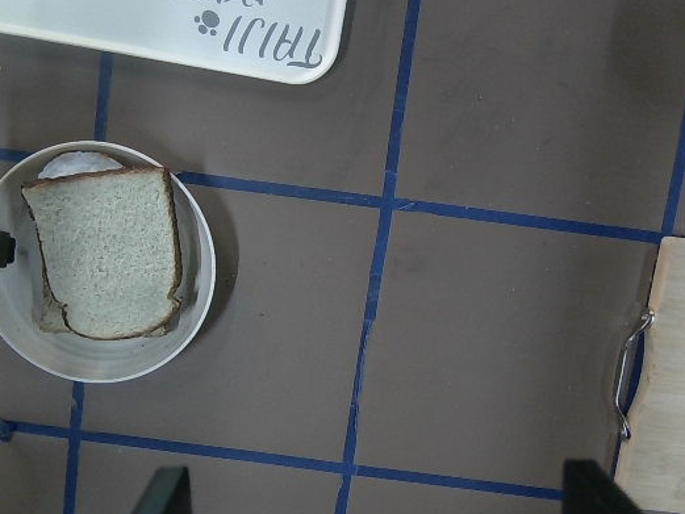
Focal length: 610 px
What's the z-distance of point 512,232 from the camera?

52.3 centimetres

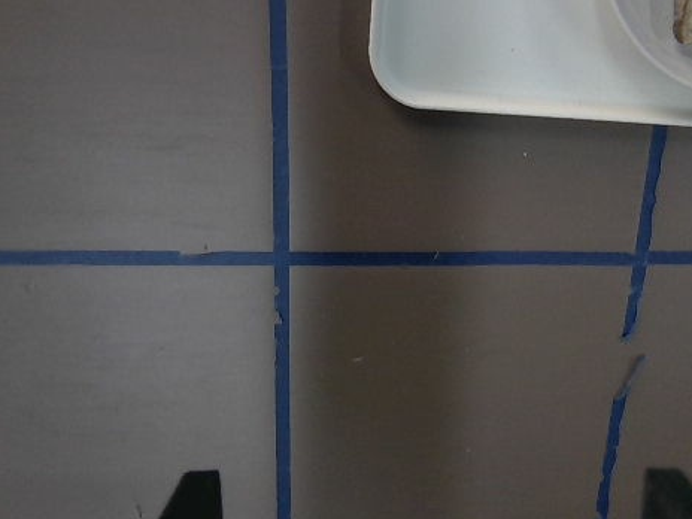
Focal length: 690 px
What's the z-distance of point 448,307 from the camera?

46.6 centimetres

